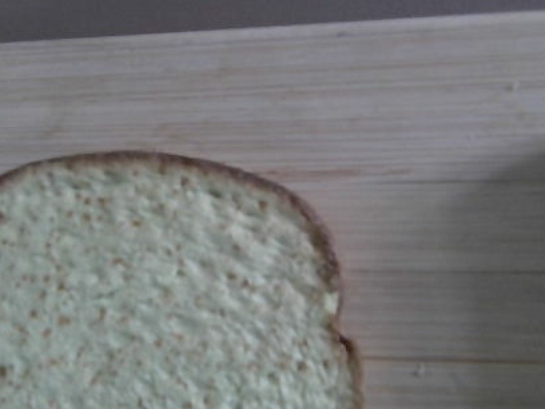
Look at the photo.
> quick q: the surface at (494, 84) under 3 inches from the cam? Answer yes or no.
no
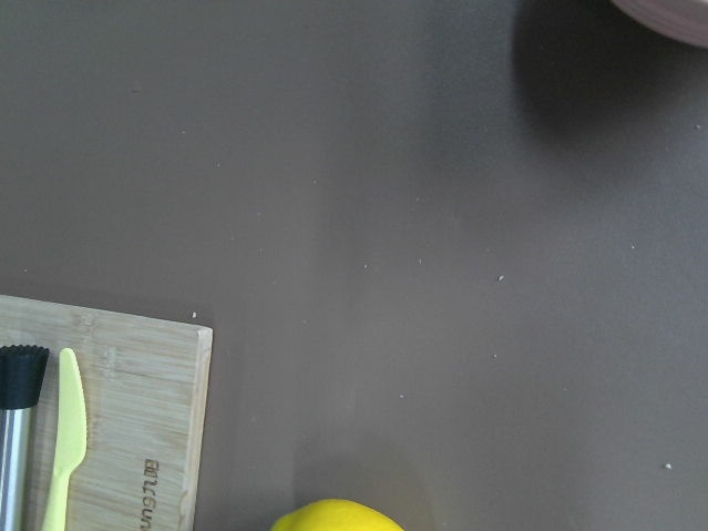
> quick q: the surface at (653, 466) under 20 inches from the cam? Answer yes or no.
yes
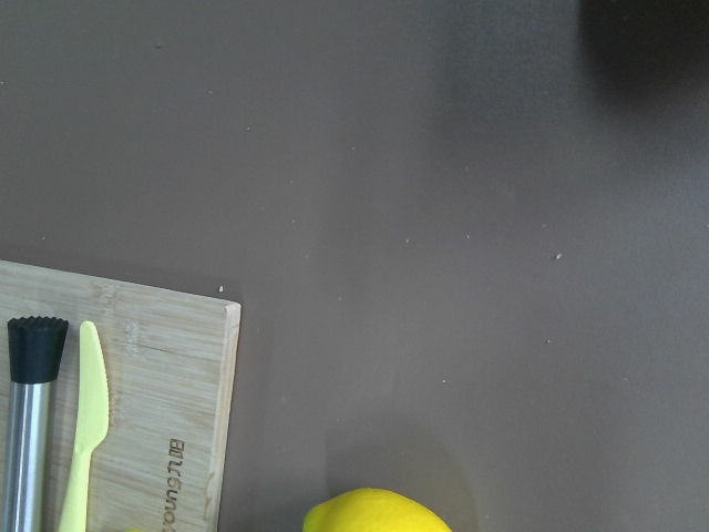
> quick q: the surface at (201, 390) under 19 inches from the cam? Answer yes or no.
yes
